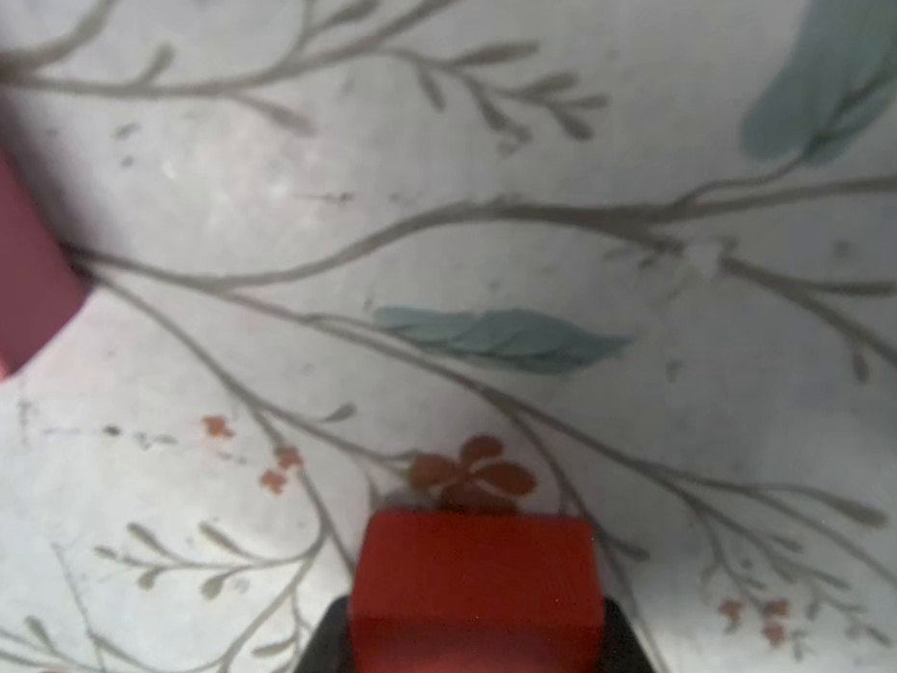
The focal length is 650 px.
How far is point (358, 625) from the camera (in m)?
0.079
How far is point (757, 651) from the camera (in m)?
0.097
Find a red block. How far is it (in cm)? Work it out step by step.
Location: (474, 604)
Endpoints: (352, 640), (598, 650)
Size in the image = √((598 - 352)² + (650 - 640)²) = 246 px
Real size ≈ 3.0 cm
Distance = focal length × real size / size in the image = 650 × 3.0 / 246 = 7.9 cm
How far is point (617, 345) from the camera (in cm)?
7.4
